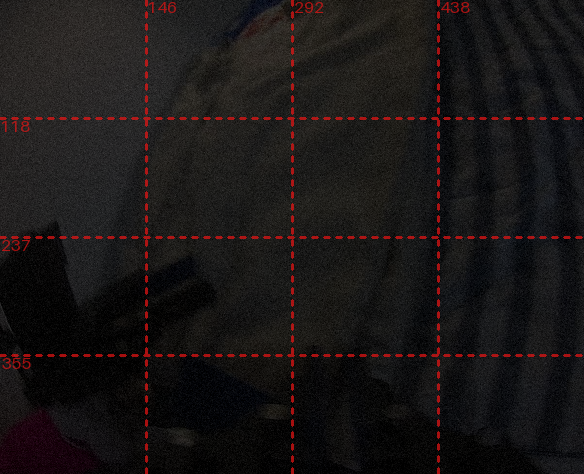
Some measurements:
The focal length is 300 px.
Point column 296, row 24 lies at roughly 32 centimeters from the camera.
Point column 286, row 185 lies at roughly 20 centimeters from the camera.
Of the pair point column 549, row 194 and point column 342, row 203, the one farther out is point column 342, row 203.
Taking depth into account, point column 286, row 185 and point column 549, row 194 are 16 centimeters apart.
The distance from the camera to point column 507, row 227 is 10 centimeters.
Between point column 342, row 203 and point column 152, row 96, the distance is 76 centimeters.
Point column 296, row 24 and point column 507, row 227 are 36 centimeters apart.
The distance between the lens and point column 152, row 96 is 69 centimeters.
